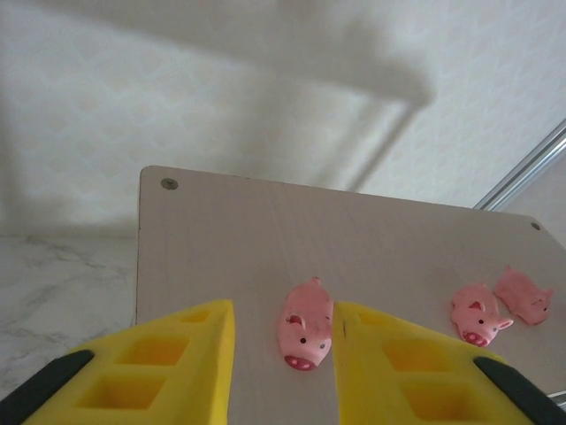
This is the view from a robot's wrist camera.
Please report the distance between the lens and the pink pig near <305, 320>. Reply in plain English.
The range from the camera to the pink pig near <305, 320> is 0.183 m.
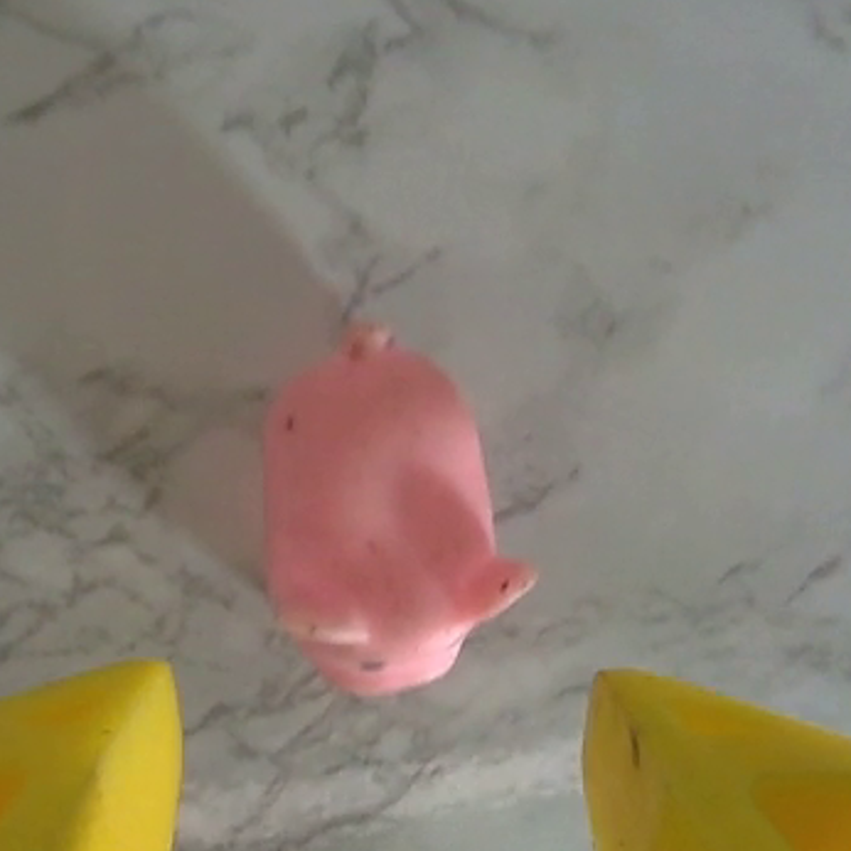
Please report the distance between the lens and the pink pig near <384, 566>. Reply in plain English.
The range from the camera to the pink pig near <384, 566> is 0.118 m.
